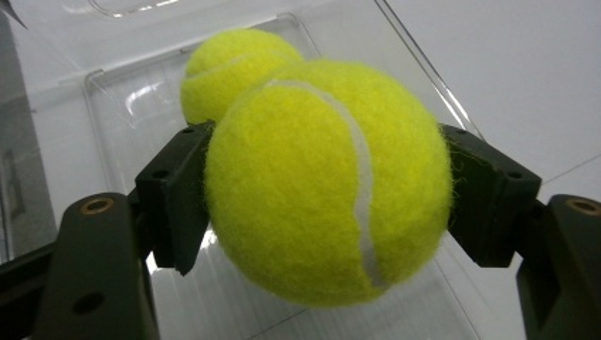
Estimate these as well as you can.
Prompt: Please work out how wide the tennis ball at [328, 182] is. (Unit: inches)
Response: 2.6 inches.

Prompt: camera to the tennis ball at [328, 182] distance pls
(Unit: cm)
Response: 7.1 centimeters.

